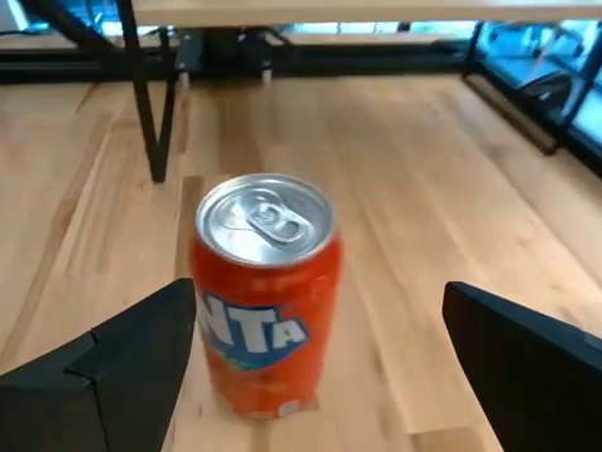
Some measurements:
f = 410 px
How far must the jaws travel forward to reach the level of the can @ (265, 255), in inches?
1.4 in.

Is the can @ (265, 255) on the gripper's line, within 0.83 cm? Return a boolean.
False

